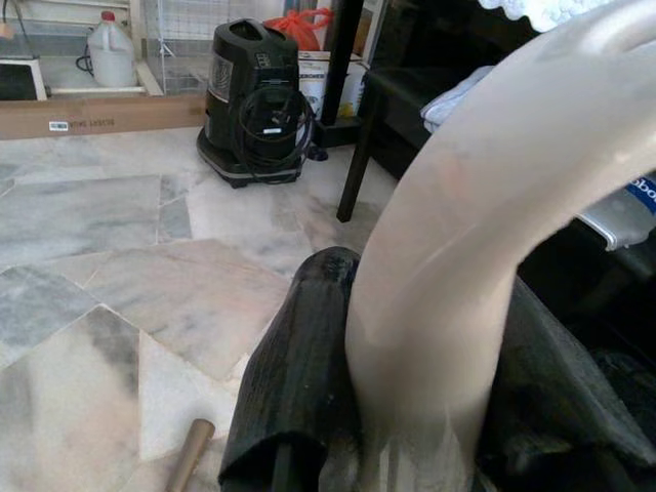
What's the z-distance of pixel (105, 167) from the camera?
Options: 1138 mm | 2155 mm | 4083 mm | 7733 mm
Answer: 1138 mm
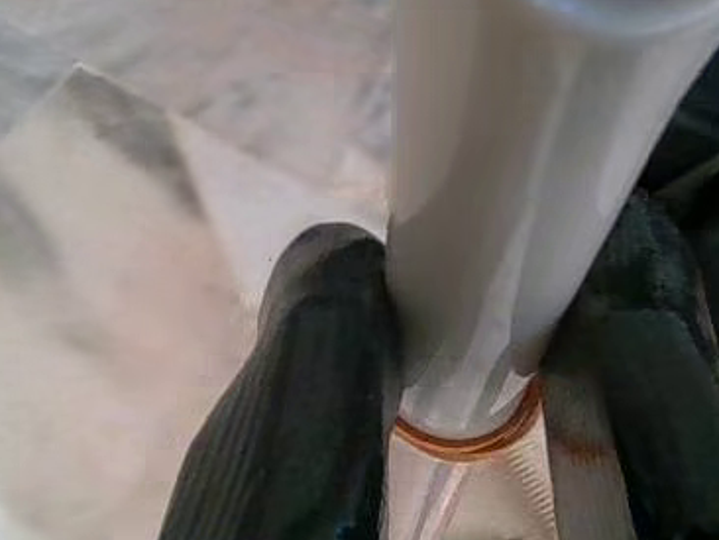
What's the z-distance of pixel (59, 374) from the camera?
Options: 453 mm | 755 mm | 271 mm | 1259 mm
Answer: 755 mm
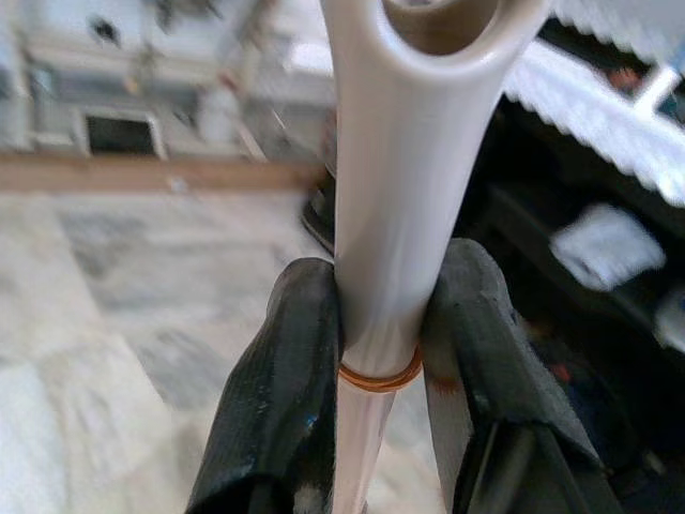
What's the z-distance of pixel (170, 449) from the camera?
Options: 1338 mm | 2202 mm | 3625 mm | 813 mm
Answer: 813 mm
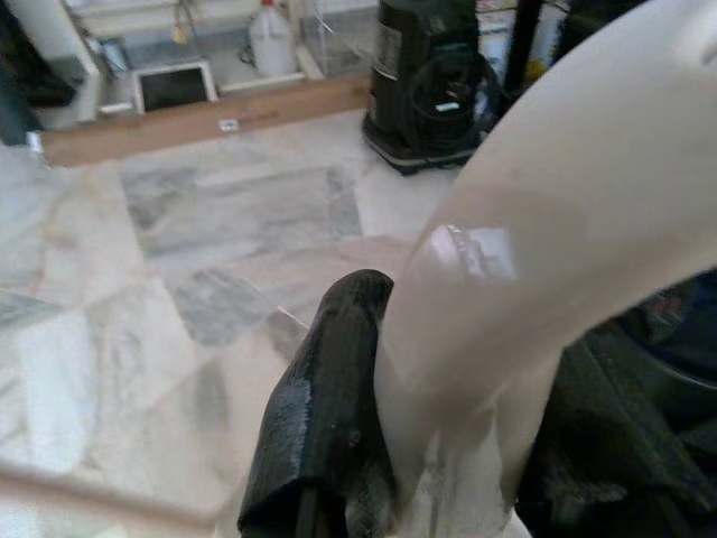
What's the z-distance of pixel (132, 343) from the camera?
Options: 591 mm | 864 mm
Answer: 864 mm
